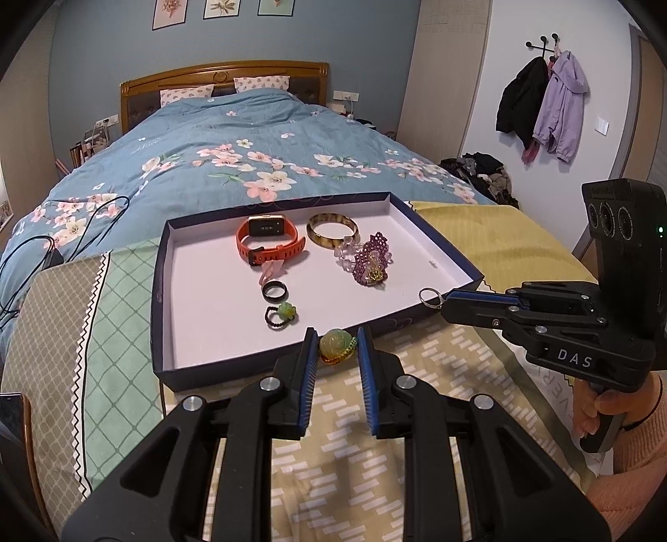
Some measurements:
**Question:** How far is the point at (401, 229) from where the picture was taken?
**Answer:** 0.337 m.

**Question:** Let me know the depth of the point at (418, 246).
**Answer:** I'd estimate 0.312 m.

**Question:** What's the range from the camera to the point at (127, 342)?
**Answer:** Looks like 0.157 m.

